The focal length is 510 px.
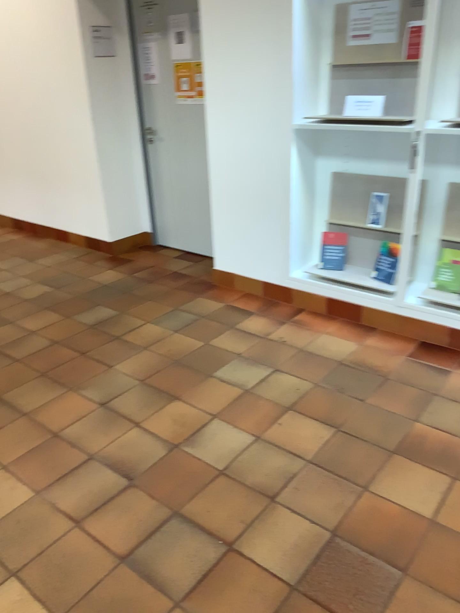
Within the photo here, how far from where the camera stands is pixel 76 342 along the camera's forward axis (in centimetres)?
307

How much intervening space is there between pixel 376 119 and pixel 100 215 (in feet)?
8.29

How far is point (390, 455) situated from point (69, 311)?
90.4 inches

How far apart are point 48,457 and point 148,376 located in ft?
2.32

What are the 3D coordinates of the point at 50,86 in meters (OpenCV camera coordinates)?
(-1.43, -1.72, 4.09)

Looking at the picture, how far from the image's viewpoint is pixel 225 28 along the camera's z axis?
2988 millimetres

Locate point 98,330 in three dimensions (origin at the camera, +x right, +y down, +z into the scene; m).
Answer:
(-0.82, 0.19, 3.20)

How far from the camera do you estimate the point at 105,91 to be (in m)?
4.20

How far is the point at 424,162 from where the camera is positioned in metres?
2.83

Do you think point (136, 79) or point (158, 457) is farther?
point (136, 79)

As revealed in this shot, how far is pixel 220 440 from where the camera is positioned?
2.21m

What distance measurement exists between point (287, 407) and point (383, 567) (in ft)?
2.94

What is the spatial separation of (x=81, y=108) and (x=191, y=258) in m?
1.48

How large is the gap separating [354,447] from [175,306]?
1.73 m

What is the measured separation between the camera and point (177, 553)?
1.69 metres

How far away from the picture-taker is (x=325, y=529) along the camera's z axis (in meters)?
1.76

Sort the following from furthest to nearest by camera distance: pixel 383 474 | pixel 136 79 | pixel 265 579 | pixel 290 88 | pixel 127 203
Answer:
pixel 127 203, pixel 136 79, pixel 290 88, pixel 383 474, pixel 265 579

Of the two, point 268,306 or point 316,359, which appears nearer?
point 316,359

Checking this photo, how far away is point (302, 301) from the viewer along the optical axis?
340 cm

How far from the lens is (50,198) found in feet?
15.2

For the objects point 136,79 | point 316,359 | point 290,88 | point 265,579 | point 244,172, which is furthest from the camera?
point 136,79

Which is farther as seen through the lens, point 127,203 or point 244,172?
point 127,203

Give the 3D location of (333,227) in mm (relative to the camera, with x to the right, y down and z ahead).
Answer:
(692, -481, 3389)
